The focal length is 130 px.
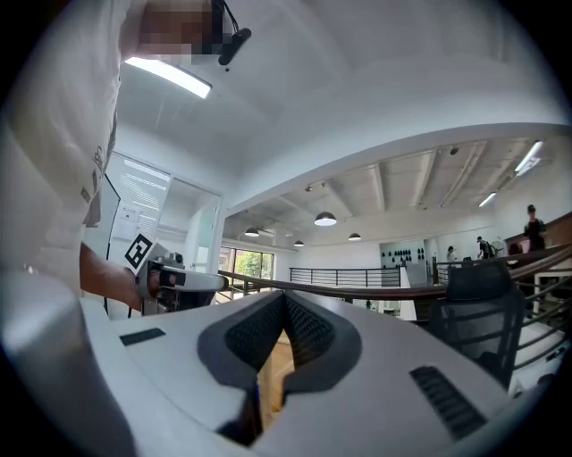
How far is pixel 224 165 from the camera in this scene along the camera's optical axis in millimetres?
2569

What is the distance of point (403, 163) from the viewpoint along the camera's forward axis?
9.732 ft

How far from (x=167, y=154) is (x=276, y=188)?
2066mm

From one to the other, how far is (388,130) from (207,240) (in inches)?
122.11

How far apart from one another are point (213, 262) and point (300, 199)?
4.127 meters

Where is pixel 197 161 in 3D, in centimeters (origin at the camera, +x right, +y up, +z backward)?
(-166.2, 124.4, -216.3)

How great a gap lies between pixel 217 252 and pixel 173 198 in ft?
4.540

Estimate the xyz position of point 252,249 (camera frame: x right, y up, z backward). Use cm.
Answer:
(-179.6, -126.7, -720.2)

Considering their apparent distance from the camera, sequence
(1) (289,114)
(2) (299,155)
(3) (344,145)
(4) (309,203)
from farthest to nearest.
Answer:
(4) (309,203) > (1) (289,114) > (2) (299,155) > (3) (344,145)

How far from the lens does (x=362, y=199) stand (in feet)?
17.218

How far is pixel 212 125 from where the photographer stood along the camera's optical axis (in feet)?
7.219

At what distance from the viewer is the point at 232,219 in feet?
21.364

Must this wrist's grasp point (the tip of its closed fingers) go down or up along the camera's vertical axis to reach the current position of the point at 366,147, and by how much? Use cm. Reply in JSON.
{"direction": "up", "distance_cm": 78.0}

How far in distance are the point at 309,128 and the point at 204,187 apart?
202.7cm

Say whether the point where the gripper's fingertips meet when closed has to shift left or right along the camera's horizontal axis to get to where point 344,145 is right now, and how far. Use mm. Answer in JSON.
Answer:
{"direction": "right", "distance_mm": 616}

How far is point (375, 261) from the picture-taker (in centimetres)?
606.9

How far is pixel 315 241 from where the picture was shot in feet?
26.332

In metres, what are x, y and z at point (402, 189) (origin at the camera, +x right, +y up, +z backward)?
(4.460, 1.399, -4.098)

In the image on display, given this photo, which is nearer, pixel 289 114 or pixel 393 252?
pixel 289 114

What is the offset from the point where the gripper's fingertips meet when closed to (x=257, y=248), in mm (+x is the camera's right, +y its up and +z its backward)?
(-1530, -1192, -7289)

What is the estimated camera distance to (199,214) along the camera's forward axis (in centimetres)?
268.2

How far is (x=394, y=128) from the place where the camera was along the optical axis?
875mm

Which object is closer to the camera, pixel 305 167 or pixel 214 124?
pixel 305 167

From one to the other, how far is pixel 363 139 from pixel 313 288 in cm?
149.5

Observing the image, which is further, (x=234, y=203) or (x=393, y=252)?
(x=393, y=252)

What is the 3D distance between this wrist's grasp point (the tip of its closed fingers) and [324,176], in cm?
161.2

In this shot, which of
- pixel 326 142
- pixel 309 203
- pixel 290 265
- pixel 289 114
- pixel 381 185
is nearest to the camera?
pixel 326 142
